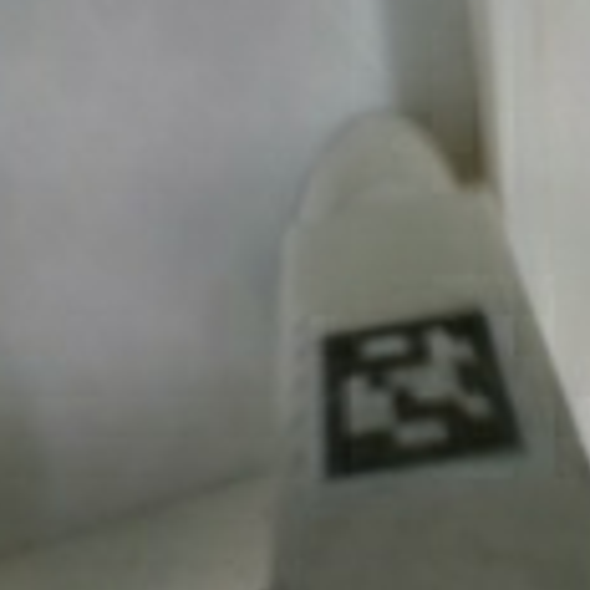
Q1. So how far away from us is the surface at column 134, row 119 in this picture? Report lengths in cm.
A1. about 14.4 cm

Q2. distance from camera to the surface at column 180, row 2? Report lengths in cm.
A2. about 14.0 cm

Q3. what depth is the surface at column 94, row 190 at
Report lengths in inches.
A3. about 5.8 in

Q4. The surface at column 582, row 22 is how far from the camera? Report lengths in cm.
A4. about 11.1 cm

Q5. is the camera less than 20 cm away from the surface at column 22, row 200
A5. yes

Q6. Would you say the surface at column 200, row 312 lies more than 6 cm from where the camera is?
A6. yes

